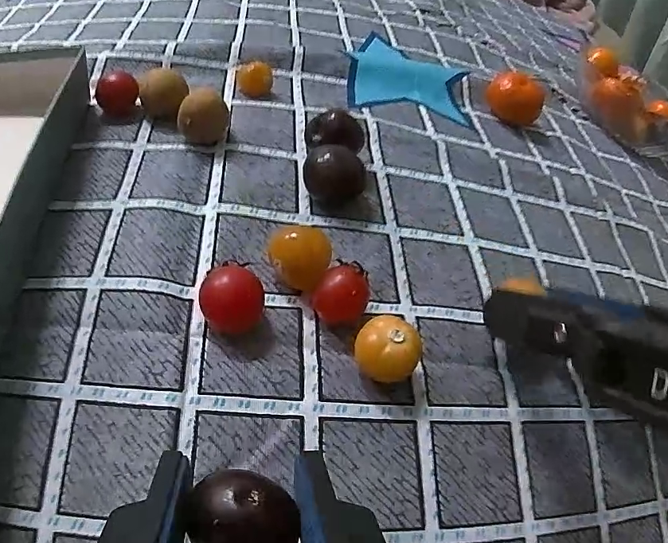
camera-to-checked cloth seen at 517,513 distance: 148 millimetres
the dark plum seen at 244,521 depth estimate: 95 millimetres
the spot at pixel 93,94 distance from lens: 237 millimetres
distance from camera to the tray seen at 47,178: 176 millimetres
